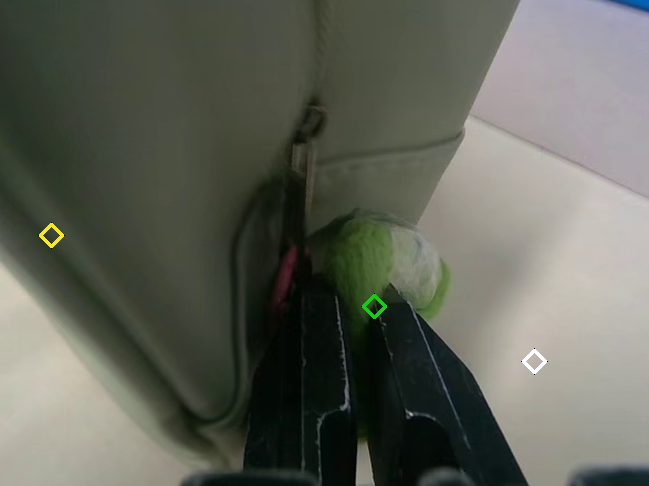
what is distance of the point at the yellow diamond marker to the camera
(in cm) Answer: 6.2
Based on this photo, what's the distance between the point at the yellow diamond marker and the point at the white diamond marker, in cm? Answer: 15.0
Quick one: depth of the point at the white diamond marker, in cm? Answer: 15.3
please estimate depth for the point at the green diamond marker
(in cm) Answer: 7.8
